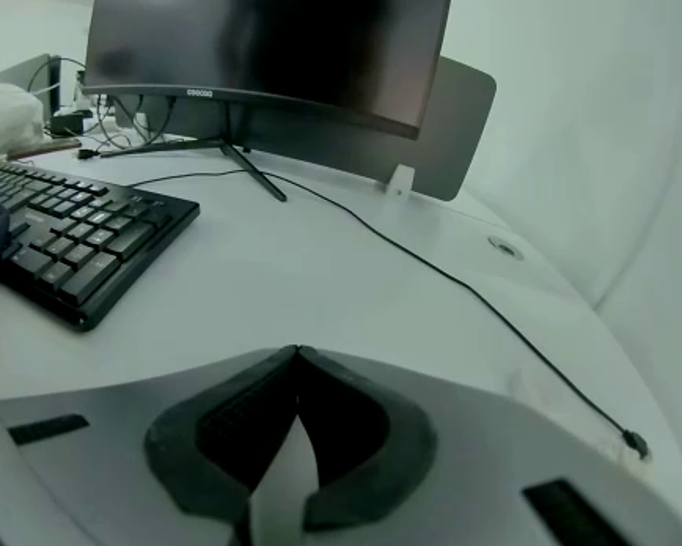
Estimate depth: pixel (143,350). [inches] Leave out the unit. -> 3.5
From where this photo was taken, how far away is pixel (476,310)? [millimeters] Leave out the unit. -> 201
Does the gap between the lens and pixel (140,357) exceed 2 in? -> yes
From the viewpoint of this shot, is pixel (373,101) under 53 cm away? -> yes
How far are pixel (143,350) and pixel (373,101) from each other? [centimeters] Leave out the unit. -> 32.7
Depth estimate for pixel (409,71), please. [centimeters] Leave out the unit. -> 22.7
